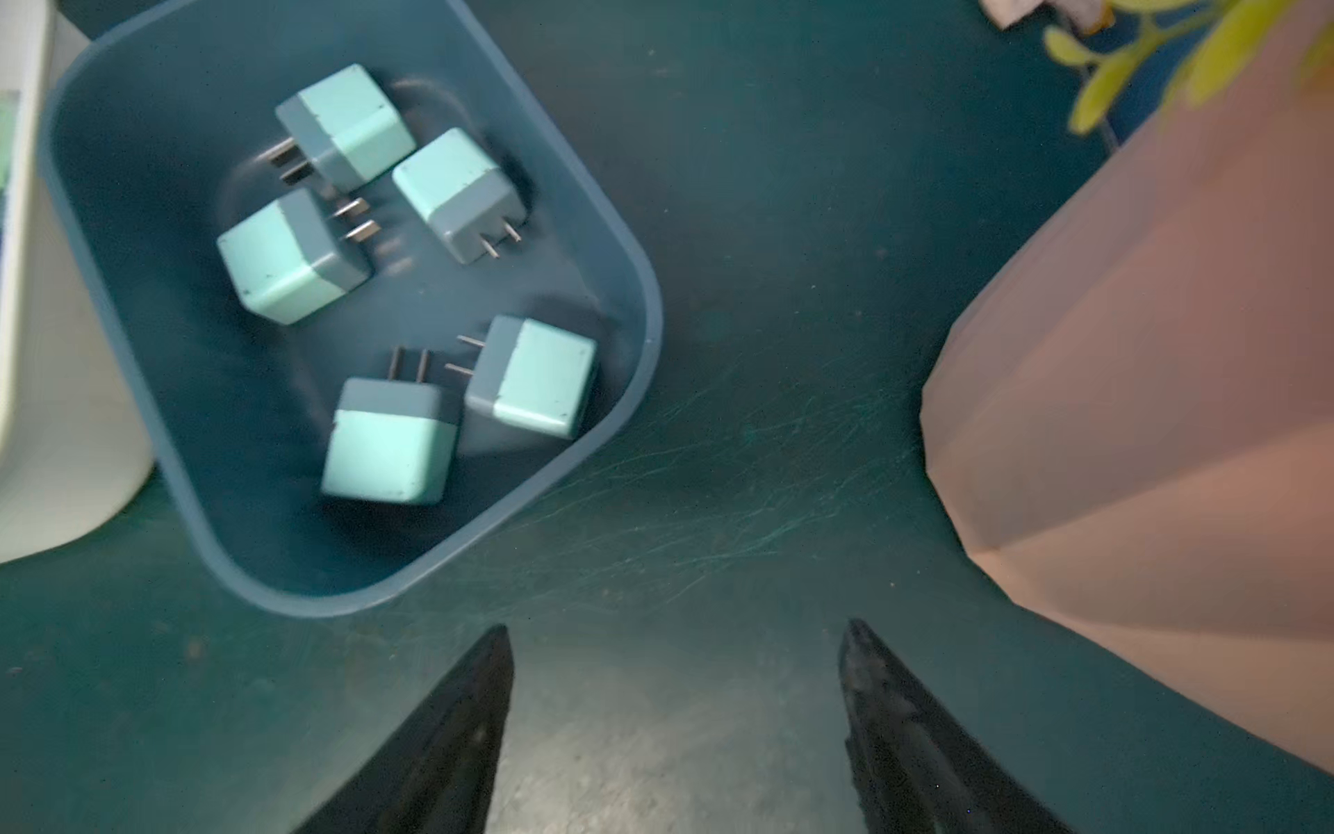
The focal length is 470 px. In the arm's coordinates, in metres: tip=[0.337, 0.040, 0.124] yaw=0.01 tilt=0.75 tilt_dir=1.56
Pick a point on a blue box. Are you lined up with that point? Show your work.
Blue box: at (180, 448)
Going straight down, the gripper lands at: (672, 602)
Error right in the picture ≈ -0.164 m
Error up in the picture ≈ 0.049 m
Picture right, in the arm's axes = (cos(yaw), sin(yaw)) = (cos(0.01), sin(0.01)) = (1.000, 0.010)
Picture up, in the arm's axes = (-sin(yaw), cos(yaw)) = (-0.010, 1.000)
Move = error right · picture right + error up · picture up = -0.164 · (1.000, 0.010) + 0.049 · (-0.010, 1.000) = (-0.164, 0.047) m
New position = tip + move = (0.337, 0.040) + (-0.164, 0.047) = (0.173, 0.087) m
Length of the move = √((-0.164)² + 0.047²) = 0.171 m
Lined up (within 0.02 m)? 0.171 ≥ 0.02, so no
